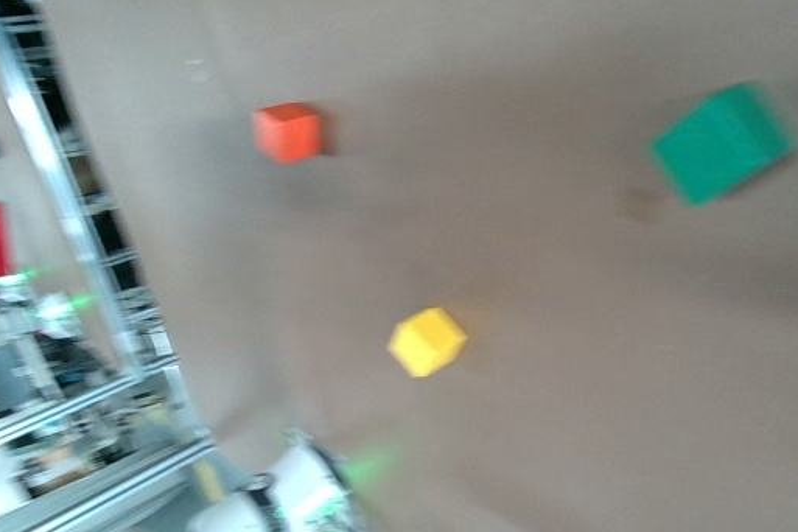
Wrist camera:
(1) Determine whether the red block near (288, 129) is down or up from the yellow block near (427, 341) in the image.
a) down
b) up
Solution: b
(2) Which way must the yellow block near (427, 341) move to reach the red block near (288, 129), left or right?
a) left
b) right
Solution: a
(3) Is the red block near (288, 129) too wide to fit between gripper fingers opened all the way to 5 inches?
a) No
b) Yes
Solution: a
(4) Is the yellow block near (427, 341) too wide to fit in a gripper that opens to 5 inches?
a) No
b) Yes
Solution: a
